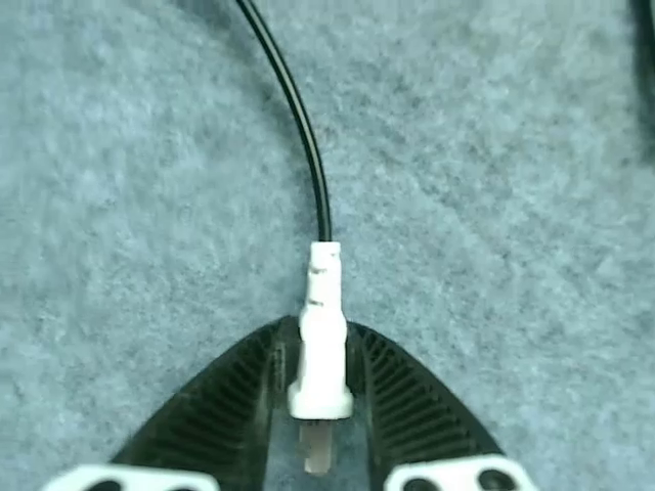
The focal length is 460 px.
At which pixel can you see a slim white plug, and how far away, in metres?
(319, 308), 0.108 metres

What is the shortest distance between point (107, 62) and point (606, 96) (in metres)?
0.129

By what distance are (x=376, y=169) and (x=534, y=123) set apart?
0.135 feet

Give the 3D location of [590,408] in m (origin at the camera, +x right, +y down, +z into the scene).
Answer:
(0.065, 0.042, 0.121)

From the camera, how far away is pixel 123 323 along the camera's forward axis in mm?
131

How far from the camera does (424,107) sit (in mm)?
119

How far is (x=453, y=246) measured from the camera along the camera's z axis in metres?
0.121

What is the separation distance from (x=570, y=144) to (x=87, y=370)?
145 millimetres

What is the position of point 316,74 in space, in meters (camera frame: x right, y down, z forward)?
(-0.006, -0.046, 0.122)

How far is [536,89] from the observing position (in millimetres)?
116

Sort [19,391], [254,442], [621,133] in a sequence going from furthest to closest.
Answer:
[19,391] → [621,133] → [254,442]

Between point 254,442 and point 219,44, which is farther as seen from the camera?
point 219,44

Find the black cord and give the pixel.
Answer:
(301, 122)

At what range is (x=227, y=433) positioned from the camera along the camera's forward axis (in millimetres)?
87

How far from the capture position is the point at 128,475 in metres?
0.075

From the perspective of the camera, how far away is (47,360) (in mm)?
134

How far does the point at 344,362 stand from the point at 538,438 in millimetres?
58

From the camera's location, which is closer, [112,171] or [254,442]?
[254,442]

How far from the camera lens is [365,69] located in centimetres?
12.0
